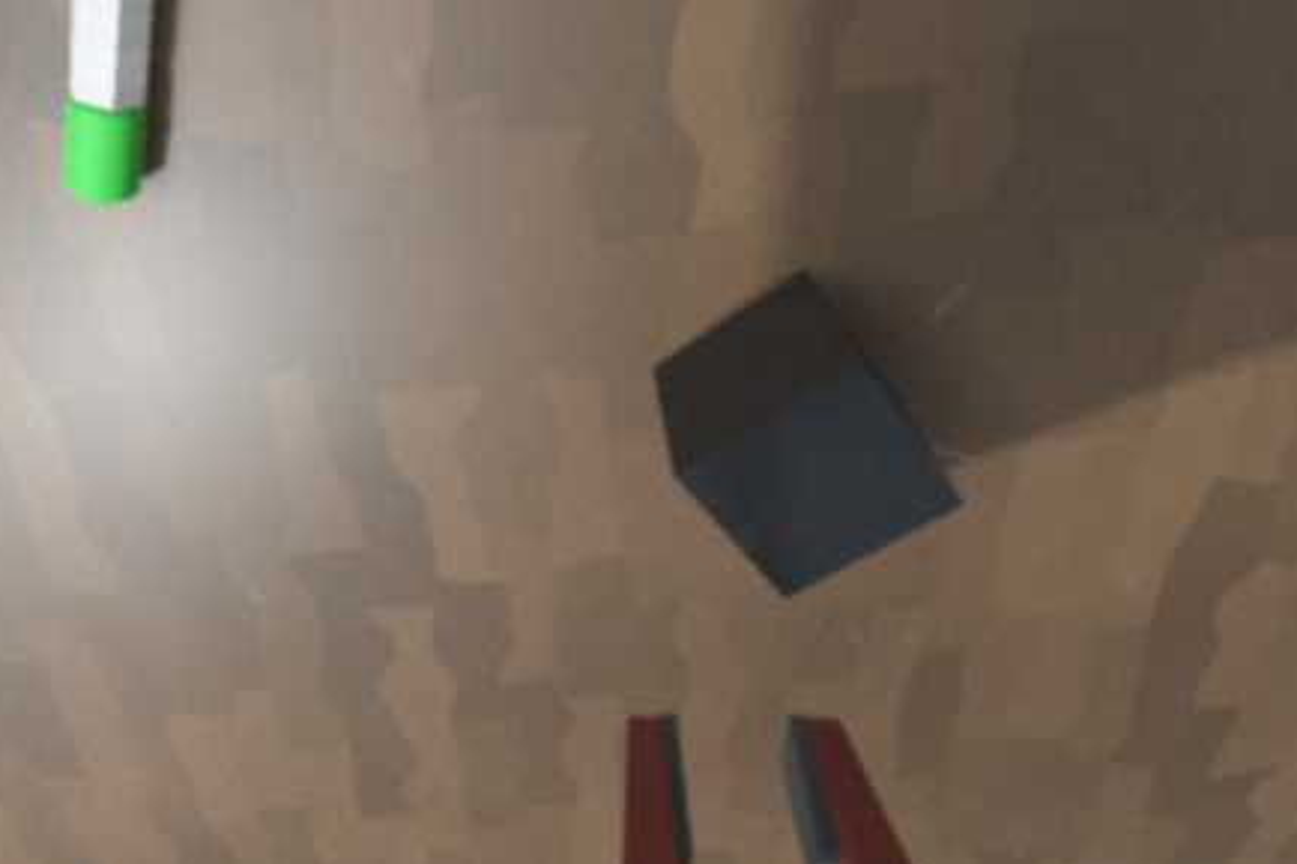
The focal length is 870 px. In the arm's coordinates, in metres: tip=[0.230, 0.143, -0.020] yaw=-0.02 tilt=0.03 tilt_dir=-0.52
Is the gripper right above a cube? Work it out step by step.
Cube: at (796, 440)
Going straight down, the gripper lands at: (690, 546)
Gap right in the picture: about 0.006 m
Gap up in the picture: about 0.041 m
Picture right, in the arm's axes = (cos(yaw), sin(yaw)) = (cos(-0.02), sin(-0.02)) = (1.000, -0.020)
Picture up, in the arm's axes = (-sin(yaw), cos(yaw)) = (0.020, 1.000)
Move = gap right * picture right + gap up * picture up = 0.006 * (1.000, -0.020) + 0.041 * (0.020, 1.000) = (0.007, 0.041) m
Goal = tip + move = (0.230, 0.143) + (0.007, 0.041) = (0.237, 0.184) m
Length of the move = sqrt(0.007^2 + 0.041^2) = 0.042 m
Lined up (within 0.02 m)? 0.042 >= 0.02, so no
